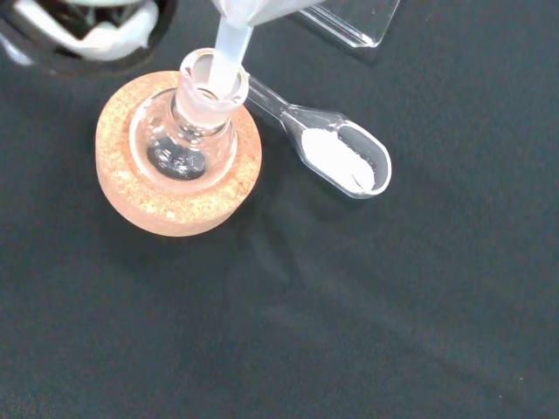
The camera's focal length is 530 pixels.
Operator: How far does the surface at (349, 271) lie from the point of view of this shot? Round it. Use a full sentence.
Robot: The surface at (349, 271) lies at roughly 30 cm from the camera.
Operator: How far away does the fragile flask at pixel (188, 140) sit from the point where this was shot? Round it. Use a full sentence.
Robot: The distance from the camera to the fragile flask at pixel (188, 140) is 23 cm.
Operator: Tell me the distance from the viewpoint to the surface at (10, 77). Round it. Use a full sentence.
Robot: By my estimate, the surface at (10, 77) is 27 cm from the camera.
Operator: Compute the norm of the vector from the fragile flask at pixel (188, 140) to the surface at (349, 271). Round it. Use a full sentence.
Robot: A straight line from the fragile flask at pixel (188, 140) to the surface at (349, 271) would be 12 cm long.
